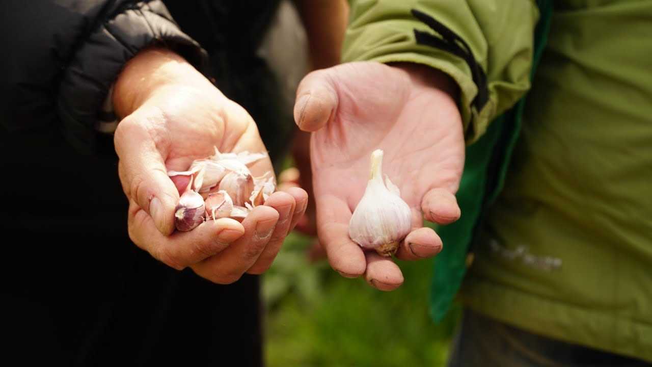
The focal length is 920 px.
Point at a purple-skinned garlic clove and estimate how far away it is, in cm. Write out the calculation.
Position in the image: (189, 211)
Edges: (183, 231), (195, 192)
Span in the image = √((195 − 183)² + (231 − 192)²) = 41 px
Physical span ≈ 2.4 cm
Distance = focal length × physical span ÷ span in the image = 920 × 2.4 ÷ 41 = 53.9 cm
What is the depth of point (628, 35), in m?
0.608
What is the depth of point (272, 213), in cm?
53.2
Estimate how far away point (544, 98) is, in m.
0.655
